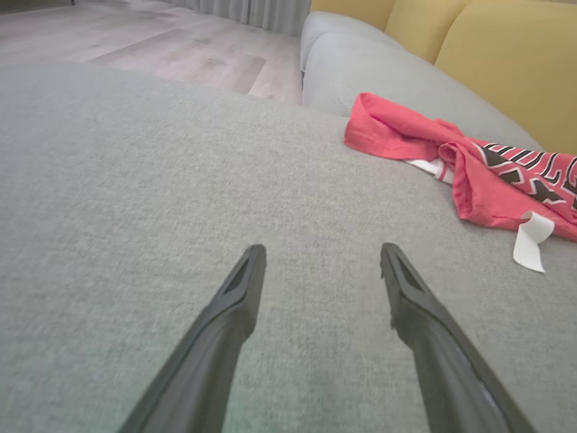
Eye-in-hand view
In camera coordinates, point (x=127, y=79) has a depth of 14 inches.
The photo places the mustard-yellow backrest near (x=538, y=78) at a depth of 30 inches.
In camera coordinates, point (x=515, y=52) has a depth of 34 inches.
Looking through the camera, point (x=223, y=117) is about 12 inches away.
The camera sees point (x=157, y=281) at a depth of 6 inches.
